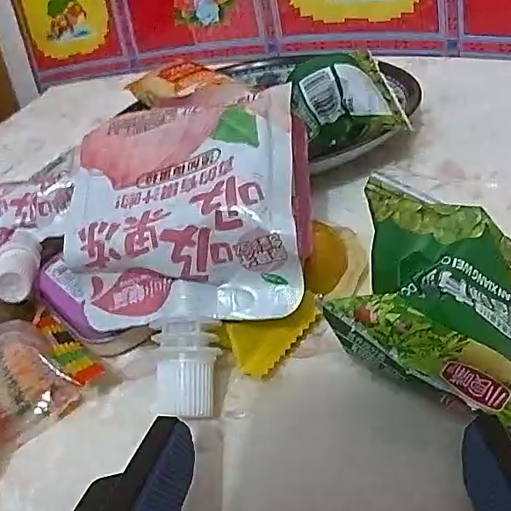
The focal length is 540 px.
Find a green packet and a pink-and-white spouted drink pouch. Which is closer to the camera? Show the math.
Green packet: at (439, 324), depth ~ 12.2 cm
Pink-and-white spouted drink pouch: at (185, 189), depth ~ 14.5 cm
Compare the depths: 12.2 < 14.5
Closer: green packet
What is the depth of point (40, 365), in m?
0.142
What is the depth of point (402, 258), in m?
0.138
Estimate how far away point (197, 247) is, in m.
0.139
